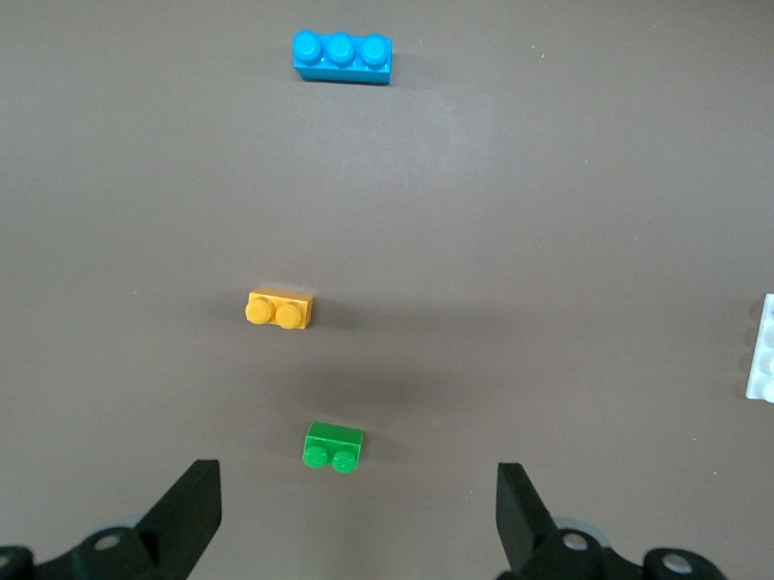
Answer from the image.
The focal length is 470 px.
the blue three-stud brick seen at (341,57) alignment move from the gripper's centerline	36 millimetres left and 261 millimetres up
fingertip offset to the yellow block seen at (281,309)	103 millimetres left, 19 millimetres up and 320 millimetres forward
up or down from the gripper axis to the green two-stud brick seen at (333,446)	down
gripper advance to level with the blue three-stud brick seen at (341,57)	297 millimetres
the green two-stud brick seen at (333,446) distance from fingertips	380 millimetres
